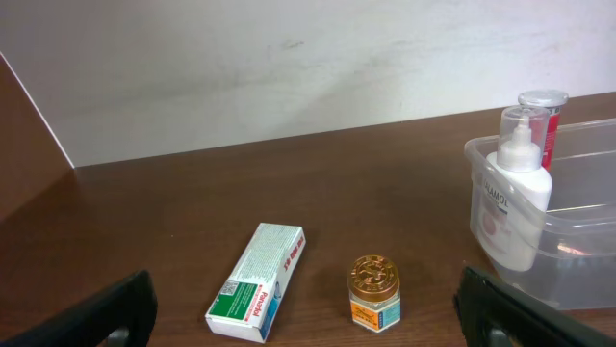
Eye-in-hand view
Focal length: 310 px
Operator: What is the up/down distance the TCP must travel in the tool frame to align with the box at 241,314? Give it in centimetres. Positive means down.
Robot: 14.0
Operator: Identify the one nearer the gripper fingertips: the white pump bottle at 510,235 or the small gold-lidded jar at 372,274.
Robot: small gold-lidded jar
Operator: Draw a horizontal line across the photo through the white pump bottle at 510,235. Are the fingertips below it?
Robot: yes
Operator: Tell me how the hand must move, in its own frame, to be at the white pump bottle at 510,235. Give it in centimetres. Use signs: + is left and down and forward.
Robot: -16.3, 8.3, 13.3
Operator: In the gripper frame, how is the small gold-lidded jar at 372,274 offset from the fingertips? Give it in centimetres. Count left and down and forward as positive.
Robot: -4.9, 10.3, 11.2
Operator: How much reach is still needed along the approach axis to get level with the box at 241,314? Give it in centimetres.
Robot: 10.5
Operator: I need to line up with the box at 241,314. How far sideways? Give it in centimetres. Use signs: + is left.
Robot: 5.5
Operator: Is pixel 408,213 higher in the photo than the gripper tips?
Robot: yes
